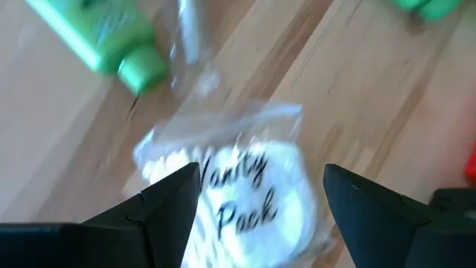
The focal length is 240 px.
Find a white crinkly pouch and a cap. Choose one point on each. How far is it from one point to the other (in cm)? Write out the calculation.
White crinkly pouch: pixel (256, 229), depth: about 12.7 cm
Cap: pixel (143, 69), depth: about 12.3 cm
Gap in the image plane: about 10.2 cm
Depth gap = 12.7 - 12.3 = 0.4 cm
Distance = sqrt(gap in the image plane^2 + depth gap^2) = sqrt(10.2^2 + 0.4^2) = 10.2 cm
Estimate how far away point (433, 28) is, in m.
0.190
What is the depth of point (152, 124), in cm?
14.2
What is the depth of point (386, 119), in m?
0.179
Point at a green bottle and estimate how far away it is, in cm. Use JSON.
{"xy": [105, 28], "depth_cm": 11.5}
